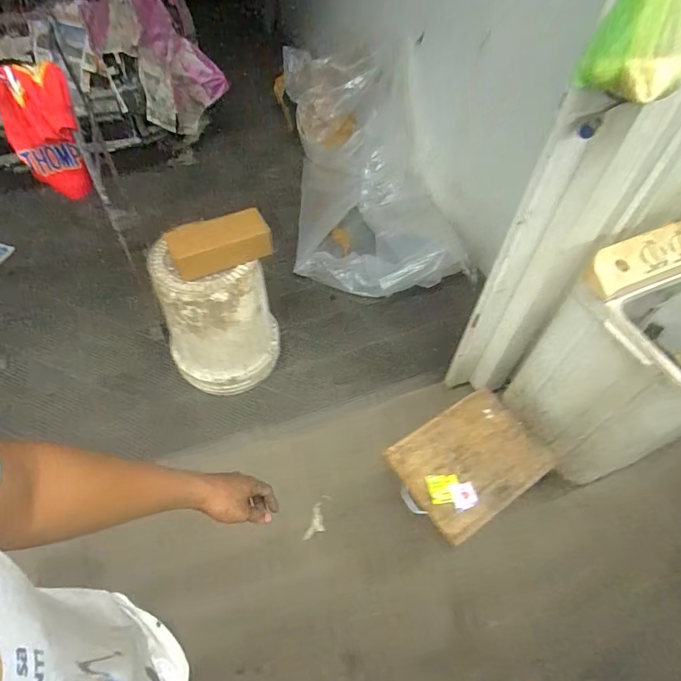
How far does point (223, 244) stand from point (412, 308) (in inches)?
36.69

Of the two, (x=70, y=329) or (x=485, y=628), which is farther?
(x=70, y=329)

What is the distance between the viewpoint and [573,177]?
3.344ft

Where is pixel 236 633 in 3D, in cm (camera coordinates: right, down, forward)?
(-29.0, 80.8, 119.9)

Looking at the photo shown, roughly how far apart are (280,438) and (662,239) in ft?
4.092

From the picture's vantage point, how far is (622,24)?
0.748m

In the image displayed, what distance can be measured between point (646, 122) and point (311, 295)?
51.32 inches

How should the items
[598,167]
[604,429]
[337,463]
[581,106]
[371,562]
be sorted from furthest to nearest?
[337,463] > [371,562] > [604,429] > [598,167] > [581,106]

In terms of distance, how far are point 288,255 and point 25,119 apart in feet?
3.561

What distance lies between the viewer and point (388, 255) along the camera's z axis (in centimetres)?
196.3

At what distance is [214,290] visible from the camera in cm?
128.1

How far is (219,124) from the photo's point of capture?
261.4 centimetres

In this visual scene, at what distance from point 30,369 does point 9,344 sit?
27.7 centimetres

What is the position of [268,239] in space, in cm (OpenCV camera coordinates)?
(-21.4, -29.6, 130.7)

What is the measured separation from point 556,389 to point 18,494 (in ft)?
4.227

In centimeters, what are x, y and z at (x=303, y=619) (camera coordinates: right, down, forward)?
(-11.1, 80.1, 125.1)

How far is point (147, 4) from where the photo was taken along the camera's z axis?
81.79 inches

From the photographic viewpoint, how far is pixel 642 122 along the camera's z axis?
903 mm

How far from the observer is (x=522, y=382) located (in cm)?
140.9

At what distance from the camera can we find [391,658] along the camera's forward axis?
1224 millimetres

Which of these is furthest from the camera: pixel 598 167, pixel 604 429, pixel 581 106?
pixel 604 429

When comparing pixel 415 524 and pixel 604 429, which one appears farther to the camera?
pixel 415 524

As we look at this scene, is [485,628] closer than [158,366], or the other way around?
[485,628]
